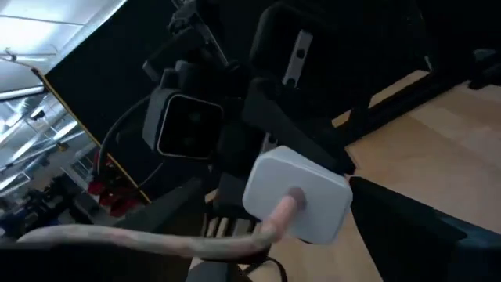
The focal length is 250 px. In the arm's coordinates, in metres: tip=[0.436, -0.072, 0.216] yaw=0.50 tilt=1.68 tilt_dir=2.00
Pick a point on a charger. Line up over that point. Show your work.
Charger: pixel (297, 197)
Where the gripper would land: (275, 187)
Gap right in the image ≈ 0.007 m
Gap up in the image ≈ -0.010 m
Image right, in the arm's axes = (cos(yaw), sin(yaw)) = (cos(0.50), sin(0.50)) = (0.878, 0.479)
Image up, in the arm's axes = (-sin(yaw), cos(yaw)) = (-0.479, 0.878)
Move = gap right * image right + gap up * image up = 0.007 * (0.878, 0.479) + (-0.010) * (-0.479, 0.878) = (0.011, -0.005) m
New position = tip + move = (0.436, -0.072) + (0.011, -0.005) = (0.447, -0.077) m
Distance to move = sqrt(0.011^2 + (-0.005)^2) = 0.012 m
Already lined up (within 0.02 m)? 0.012 < 0.02, so yes
